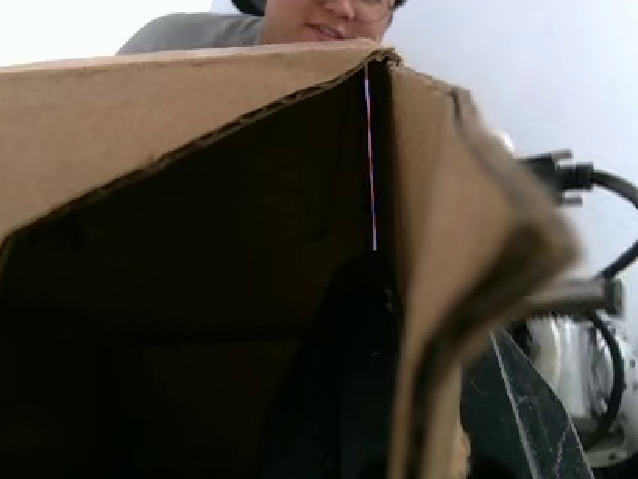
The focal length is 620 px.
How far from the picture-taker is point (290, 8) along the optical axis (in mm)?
912

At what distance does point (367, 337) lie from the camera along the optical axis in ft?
0.229

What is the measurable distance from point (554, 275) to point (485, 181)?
13mm

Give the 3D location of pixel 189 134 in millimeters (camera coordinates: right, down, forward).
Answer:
(-12, -10, 58)

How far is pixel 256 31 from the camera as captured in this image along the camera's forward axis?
0.942 meters

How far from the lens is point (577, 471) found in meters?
0.063

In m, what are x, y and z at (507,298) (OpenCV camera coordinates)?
(0.017, 0.005, 0.055)

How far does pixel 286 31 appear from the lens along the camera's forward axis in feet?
3.019

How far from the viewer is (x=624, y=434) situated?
30.4 centimetres

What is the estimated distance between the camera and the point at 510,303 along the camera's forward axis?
0.056m

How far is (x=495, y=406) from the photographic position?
0.065m

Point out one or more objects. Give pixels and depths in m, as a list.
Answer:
- box (67, 159): 0.057 m

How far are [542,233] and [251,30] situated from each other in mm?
956
